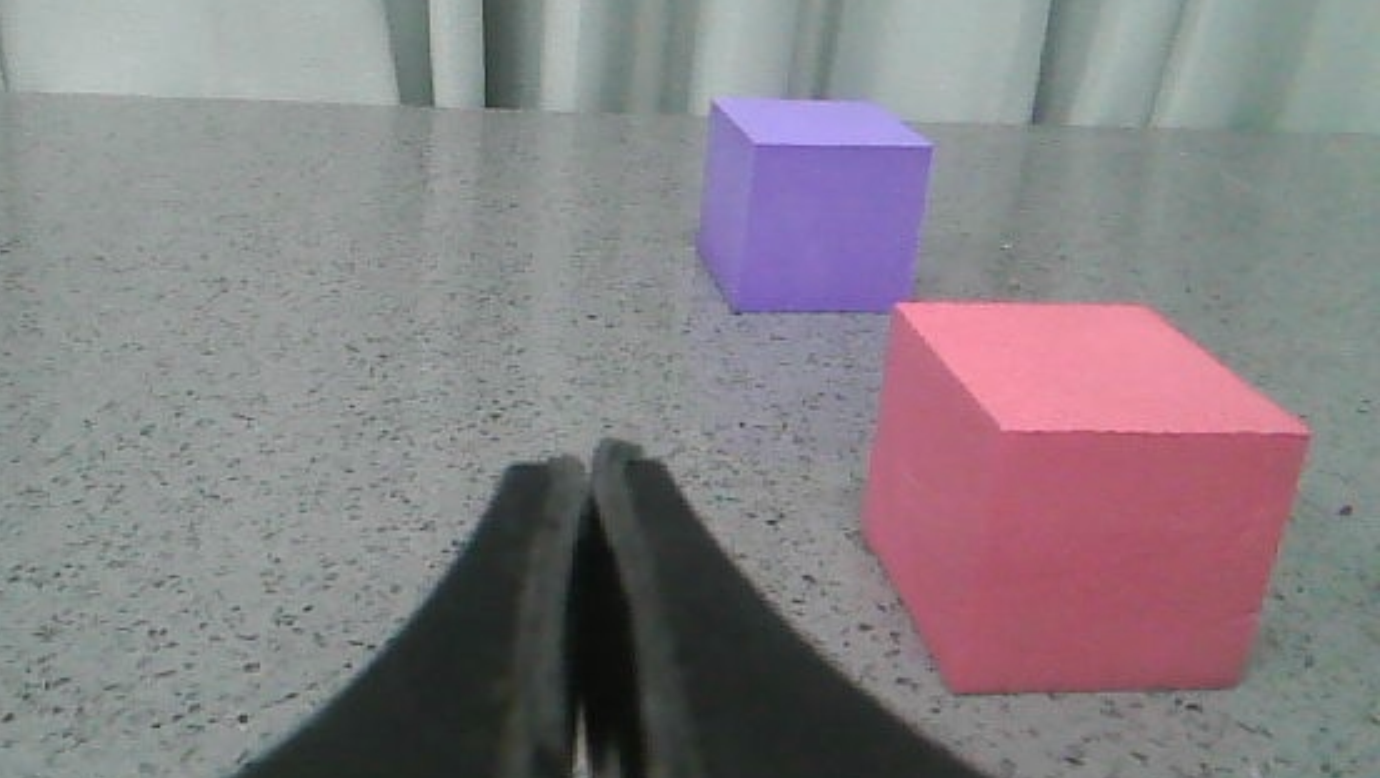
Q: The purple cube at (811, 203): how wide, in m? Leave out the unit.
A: 0.080
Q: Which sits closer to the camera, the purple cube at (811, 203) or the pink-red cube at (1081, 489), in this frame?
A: pink-red cube
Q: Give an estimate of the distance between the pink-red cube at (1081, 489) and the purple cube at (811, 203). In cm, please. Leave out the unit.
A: 18.5
